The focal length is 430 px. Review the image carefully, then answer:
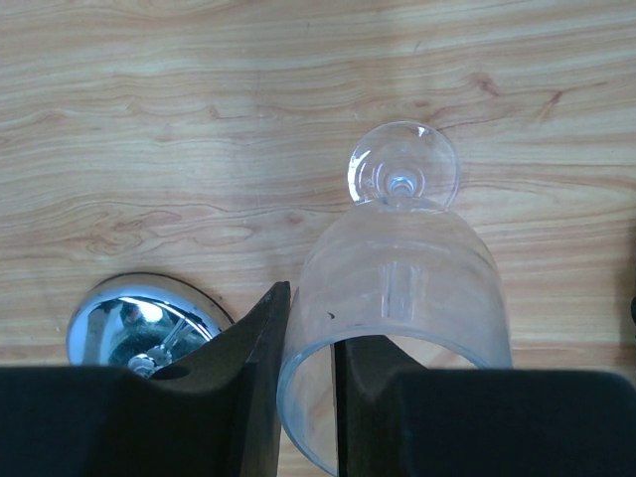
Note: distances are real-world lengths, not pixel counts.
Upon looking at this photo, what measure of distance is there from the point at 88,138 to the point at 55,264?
0.361ft

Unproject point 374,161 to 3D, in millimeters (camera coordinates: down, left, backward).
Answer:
(-47, -35, -262)

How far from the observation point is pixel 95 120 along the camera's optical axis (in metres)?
0.28

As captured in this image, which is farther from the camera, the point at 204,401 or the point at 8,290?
the point at 8,290

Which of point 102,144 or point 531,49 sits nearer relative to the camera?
point 531,49

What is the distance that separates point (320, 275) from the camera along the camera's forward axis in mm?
120

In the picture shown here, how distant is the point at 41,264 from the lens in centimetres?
33.3

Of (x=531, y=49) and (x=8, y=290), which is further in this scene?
(x=8, y=290)

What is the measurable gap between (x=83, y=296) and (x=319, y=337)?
305 mm

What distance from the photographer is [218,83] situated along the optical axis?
0.26 m

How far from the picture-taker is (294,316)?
0.11 meters

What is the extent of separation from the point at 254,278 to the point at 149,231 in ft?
0.27

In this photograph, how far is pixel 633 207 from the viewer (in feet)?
0.81

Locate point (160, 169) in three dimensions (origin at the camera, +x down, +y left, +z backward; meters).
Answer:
(-0.046, 0.105, -0.286)

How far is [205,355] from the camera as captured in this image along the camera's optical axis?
0.273 feet

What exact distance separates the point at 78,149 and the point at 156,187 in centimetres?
5.8

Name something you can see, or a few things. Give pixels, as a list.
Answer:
- wine glass (397, 268)

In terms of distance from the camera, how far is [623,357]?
28.7 centimetres
